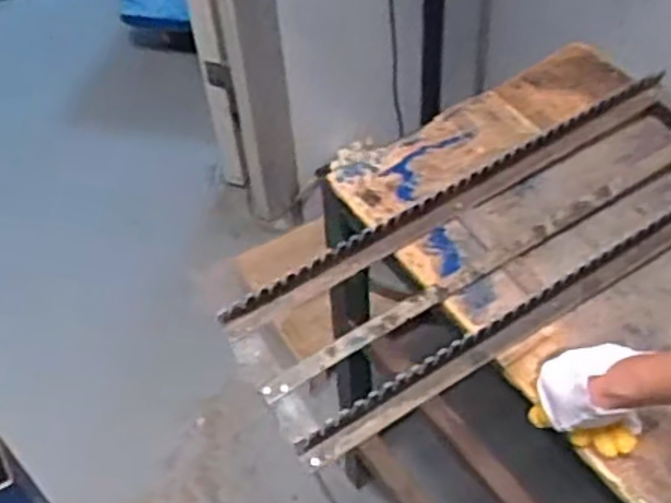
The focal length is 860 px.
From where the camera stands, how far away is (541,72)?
109.5 cm

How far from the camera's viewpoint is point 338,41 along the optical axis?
5.457 feet

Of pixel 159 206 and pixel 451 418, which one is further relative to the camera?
pixel 159 206

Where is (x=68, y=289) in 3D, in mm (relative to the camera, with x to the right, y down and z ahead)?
(-619, 87, 2005)

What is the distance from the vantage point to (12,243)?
6.621 feet

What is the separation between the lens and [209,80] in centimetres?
184.0

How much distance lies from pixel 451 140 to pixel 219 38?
2.770ft

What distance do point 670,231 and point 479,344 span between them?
0.248 m

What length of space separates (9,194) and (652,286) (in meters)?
1.655

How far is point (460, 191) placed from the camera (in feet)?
3.041

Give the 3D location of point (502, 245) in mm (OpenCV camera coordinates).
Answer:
(174, -6, 888)

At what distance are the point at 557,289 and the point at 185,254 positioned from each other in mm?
1358

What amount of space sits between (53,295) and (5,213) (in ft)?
0.778

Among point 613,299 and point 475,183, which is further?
point 475,183

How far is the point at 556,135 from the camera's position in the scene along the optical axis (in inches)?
38.07

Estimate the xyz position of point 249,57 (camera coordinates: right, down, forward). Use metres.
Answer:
(-0.162, -0.367, 1.628)

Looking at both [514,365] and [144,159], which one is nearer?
[514,365]

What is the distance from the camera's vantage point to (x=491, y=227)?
0.921 meters

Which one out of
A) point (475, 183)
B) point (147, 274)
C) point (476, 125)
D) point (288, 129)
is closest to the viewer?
point (475, 183)

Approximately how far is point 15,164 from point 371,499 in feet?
4.103

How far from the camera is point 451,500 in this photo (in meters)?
1.314

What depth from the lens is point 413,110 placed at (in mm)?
1656

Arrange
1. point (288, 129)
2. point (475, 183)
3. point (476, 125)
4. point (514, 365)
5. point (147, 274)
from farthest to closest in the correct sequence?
point (147, 274) → point (288, 129) → point (476, 125) → point (475, 183) → point (514, 365)
